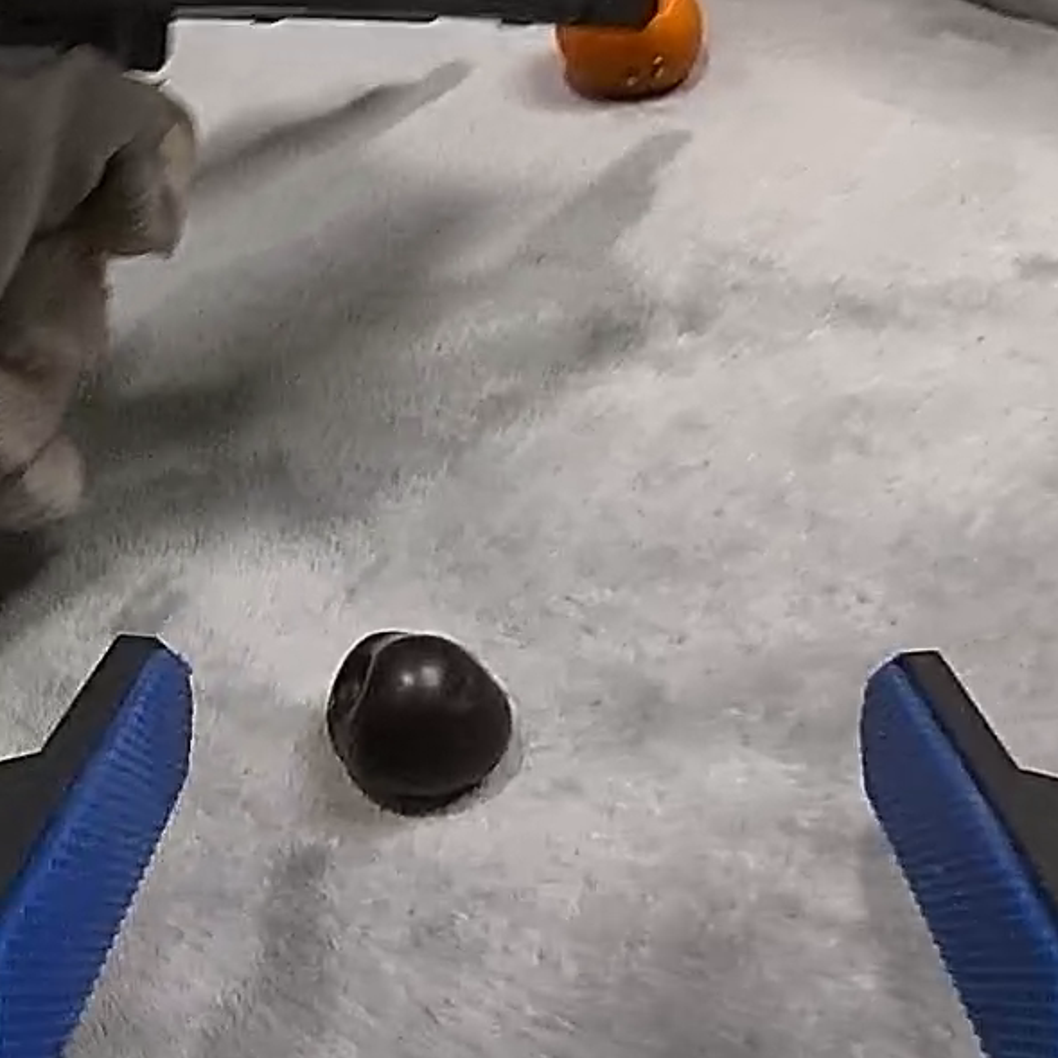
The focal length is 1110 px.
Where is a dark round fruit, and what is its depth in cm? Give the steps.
Location: (414, 710)
Edge pixels: (349, 655), (478, 785)
Apparent span = sqrt((478 - 349)^2 + (785 - 655)^2) = 183 px
True span ≈ 2.6 cm
Depth = focal length * true span / apparent span = 1110 * 2.6 / 183 = 15.8 cm
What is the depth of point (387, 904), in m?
0.143
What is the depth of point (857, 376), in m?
0.196
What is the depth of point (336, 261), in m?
0.249
